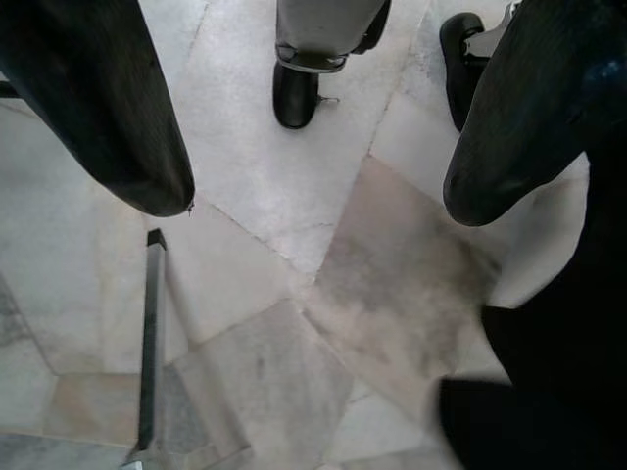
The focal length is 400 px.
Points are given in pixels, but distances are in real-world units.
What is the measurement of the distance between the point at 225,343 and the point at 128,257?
0.200m

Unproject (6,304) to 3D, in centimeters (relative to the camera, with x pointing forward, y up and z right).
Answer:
(62.3, -12.1, -48.8)

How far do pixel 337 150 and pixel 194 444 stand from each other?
51.7cm

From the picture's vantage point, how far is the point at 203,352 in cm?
62.0

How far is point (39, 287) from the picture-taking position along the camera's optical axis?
618mm

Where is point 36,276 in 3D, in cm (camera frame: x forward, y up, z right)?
(61.8, -7.7, -43.6)

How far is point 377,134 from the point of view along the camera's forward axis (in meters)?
0.598

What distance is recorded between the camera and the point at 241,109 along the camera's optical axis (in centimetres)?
59.8

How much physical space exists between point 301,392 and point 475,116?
647mm

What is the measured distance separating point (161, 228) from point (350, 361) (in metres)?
0.370

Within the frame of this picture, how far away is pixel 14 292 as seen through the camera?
0.622 m

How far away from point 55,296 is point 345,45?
58.5cm

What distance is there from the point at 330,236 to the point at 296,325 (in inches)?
6.11

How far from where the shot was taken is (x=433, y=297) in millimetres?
636

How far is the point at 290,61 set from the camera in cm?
43.0

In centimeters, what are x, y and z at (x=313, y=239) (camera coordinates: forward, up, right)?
(61.6, -1.8, -0.2)

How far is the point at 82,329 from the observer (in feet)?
2.018

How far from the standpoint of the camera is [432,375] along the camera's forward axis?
65.5 centimetres
